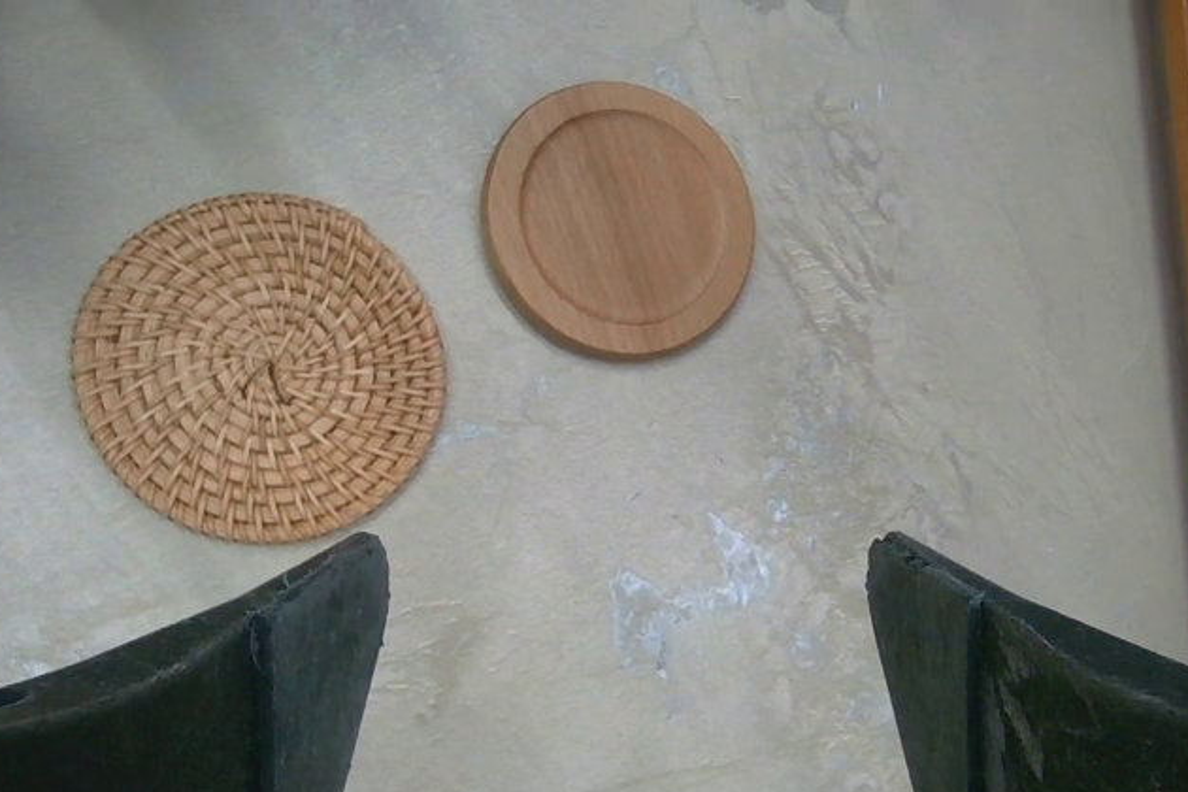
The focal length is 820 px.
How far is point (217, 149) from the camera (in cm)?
23.4
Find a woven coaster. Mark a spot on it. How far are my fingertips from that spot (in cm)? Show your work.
Where the fingertips would meet: at (626, 549), depth ≈ 15.0 cm
Woven coaster: at (257, 347), depth ≈ 23.1 cm
Forward = object depth − fingertip depth = 23.1 − 15.0 = 8.1 cm
Right of the fingertips ≈ -10.6 cm
Down from the fingertips ≈ -4.9 cm
Straight-line distance = √(forward² + right² + down²) = √(8.1² + (-10.6)² + (-4.9)²) = 14.2 cm
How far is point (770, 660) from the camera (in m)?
0.277
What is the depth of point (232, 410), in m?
0.229
